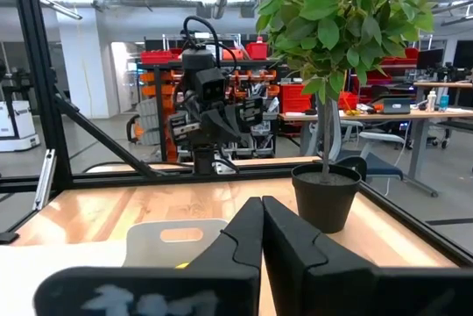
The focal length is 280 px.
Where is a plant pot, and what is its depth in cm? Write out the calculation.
Location: (325, 198)
Edge pixels: (294, 188), (350, 204)
Size in pixels = √((350 - 294)² + (204 - 188)²) = 58 px
True size ≈ 9.7 cm
Distance = focal length · true size / size in pixels = 280 · 9.7 / 58 = 46.8 cm
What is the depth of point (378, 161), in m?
2.008
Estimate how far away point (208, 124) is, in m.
0.497
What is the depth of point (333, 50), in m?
0.366
